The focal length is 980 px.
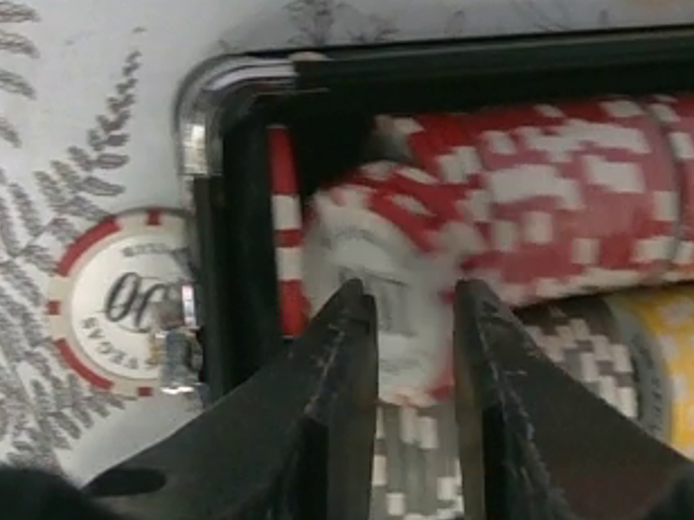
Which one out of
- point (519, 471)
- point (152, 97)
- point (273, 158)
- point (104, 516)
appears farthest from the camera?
point (152, 97)

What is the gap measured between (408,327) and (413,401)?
1.4 cm

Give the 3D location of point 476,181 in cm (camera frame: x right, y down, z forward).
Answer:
(2.3, -1.4, 17.2)

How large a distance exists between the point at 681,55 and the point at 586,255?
4.7 cm

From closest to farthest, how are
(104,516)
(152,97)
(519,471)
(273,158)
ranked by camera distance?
(104,516) < (519,471) < (273,158) < (152,97)

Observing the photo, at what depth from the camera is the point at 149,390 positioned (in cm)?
21.4

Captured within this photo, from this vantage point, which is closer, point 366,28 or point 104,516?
point 104,516

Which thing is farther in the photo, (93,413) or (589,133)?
(93,413)

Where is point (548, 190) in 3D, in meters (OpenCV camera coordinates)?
(0.037, -0.013, 0.174)

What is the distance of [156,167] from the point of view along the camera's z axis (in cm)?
20.3

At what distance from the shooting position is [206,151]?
0.553ft

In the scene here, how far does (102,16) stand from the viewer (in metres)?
0.192

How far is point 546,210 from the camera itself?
0.571ft

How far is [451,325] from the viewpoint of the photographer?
0.556ft

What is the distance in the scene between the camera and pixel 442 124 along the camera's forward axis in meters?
0.178

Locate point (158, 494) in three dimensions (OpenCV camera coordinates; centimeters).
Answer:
(-1.3, 1.7, 7.3)

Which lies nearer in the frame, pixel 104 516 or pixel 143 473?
pixel 104 516

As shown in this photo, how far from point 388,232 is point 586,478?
0.096 m

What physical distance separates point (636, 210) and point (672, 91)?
0.111 feet

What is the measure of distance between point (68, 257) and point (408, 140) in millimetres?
75

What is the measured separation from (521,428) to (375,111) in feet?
0.330

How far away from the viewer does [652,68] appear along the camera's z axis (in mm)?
192

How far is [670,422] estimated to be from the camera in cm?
19.6
